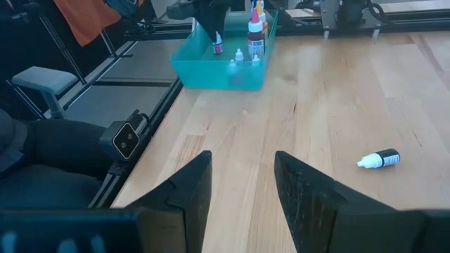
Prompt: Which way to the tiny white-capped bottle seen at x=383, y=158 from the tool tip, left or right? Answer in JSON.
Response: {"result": "right"}

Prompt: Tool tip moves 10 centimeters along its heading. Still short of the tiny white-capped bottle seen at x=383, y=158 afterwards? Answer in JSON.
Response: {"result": true}

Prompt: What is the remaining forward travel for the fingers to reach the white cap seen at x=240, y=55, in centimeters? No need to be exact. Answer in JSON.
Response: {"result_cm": 39}

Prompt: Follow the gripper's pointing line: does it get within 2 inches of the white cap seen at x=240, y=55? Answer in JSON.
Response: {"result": true}

